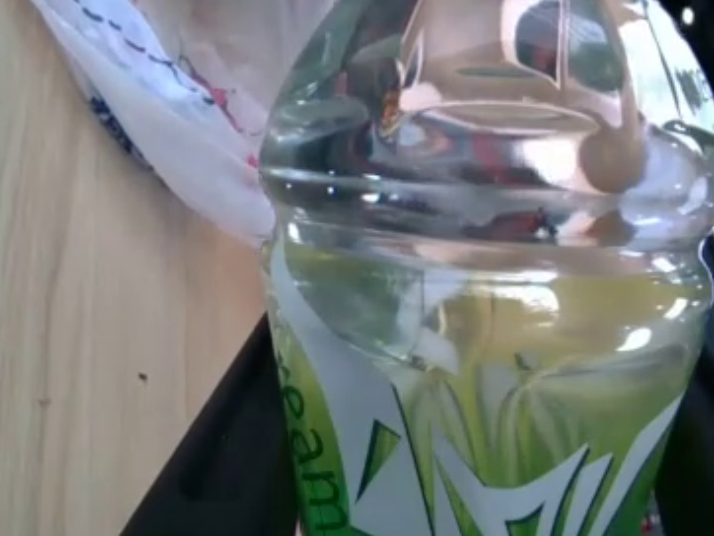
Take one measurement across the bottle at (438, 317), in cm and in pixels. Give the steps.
True span ≈ 5.9 cm
Edges: (271, 317), (705, 317)
Span in pixels = 705 - 271 = 434 px
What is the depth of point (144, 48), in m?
0.263
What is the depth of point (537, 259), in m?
0.079
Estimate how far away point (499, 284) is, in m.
0.078
